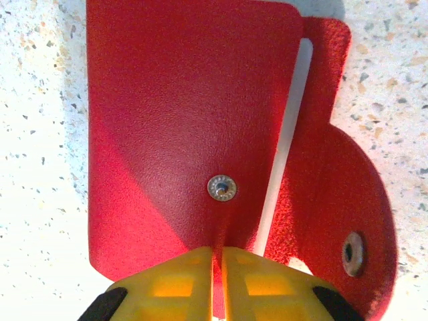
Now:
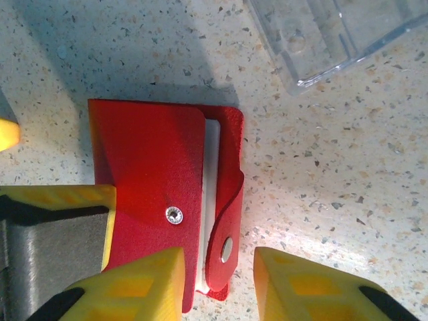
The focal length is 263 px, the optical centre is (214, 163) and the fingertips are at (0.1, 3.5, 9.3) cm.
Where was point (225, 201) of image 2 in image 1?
[298, 172]
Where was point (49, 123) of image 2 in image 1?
[24, 45]
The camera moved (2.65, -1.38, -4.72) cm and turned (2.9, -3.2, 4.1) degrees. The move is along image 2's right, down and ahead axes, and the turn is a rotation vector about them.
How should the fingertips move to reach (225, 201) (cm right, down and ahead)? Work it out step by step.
Same point in image 1: (298, 172)
Lens distortion: small
Without the rotation = (298, 172) rotated by (-2.9, 3.2, -4.1) degrees = (316, 179)
Parallax in x = 316 − 225 = 91 px
Pixels from centre = 316 − 214 = 102 px
Depth = (focal length × move right − pixels from centre × move ahead) / parallax = (263 × 2.65 − 102 × (-4.72)) / 91 = (696.95 − (-481.44)) / 91 = 1178.39 / 91 = 12.9 cm
Right of the camera = (x − centre x) × depth / focal length = (225 − 214) × 12.9 / 263 = 0.5 cm
Down from the camera = (y − centre y) × depth / focal length = (201 − 163) × 12.9 / 263 = 1.9 cm
From the fingertips = (right, down, depth) − fingertips = (0.5, 1.9, 12.9) − (0.1, 3.5, 9.3) = (0.4, -1.6, 3.6) cm
Would the fingertips close on that exact spot? no
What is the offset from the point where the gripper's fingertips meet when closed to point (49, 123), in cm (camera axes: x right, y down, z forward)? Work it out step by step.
Same point in image 1: (24, 45)
Lens distortion: small
Without the rotation = (24, 45) rotated by (-2.9, 3.2, -4.1) degrees = (42, 77)
Parallax in y = 77 − 123 = -46 px
Pixels from centre = 77 − 163 = -86 px
Depth = (focal length × move down − pixels from centre × move ahead) / parallax = (263 × (-1.38) − (-86) × (-4.72)) / (-46) = (-362.94 − 405.92) / (-46) = -768.86 / (-46) = 16.7 cm
Right of the camera = (x − centre x) × depth / focal length = (49 − 214) × 16.7 / 263 = -10.5 cm
Down from the camera = (y − centre y) × depth / focal length = (123 − 163) × 16.7 / 263 = -2.5 cm
From the fingertips = (right, down, depth) − fingertips = (-10.5, -2.5, 16.7) − (0.1, 3.5, 9.3) = (-10.6, -6.0, 7.4) cm
Would the fingertips close on that exact spot? no
